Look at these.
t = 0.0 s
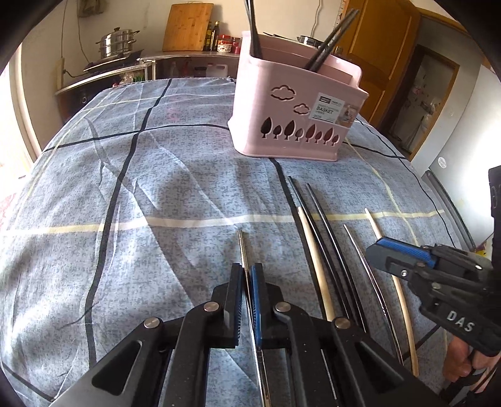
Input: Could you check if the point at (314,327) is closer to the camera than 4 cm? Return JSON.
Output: {"estimate": false}
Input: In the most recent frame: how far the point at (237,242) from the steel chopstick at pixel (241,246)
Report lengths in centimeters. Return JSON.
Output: {"estimate_cm": 0.5}
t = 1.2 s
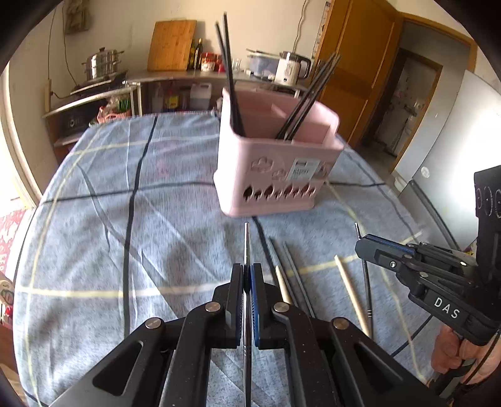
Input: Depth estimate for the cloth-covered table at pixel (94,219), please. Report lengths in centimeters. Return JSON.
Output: {"estimate_cm": 19.8}
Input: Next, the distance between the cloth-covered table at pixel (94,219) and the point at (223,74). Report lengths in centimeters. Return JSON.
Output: {"estimate_cm": 127.1}
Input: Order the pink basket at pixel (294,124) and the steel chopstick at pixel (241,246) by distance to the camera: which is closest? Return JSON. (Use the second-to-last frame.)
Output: {"estimate": "steel chopstick"}
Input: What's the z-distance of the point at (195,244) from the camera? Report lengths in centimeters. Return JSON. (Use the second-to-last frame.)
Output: {"estimate_cm": 13.3}
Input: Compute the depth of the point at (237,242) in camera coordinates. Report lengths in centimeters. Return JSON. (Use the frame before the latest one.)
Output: {"estimate_cm": 14.0}
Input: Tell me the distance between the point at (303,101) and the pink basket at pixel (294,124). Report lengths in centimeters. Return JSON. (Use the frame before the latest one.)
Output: {"estimate_cm": 3.1}
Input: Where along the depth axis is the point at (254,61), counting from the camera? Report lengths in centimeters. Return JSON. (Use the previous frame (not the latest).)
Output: {"estimate_cm": 13.1}
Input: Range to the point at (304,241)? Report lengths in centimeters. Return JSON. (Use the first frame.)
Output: {"estimate_cm": 15.2}
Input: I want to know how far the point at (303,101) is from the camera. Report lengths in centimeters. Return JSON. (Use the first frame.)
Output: {"estimate_cm": 16.7}
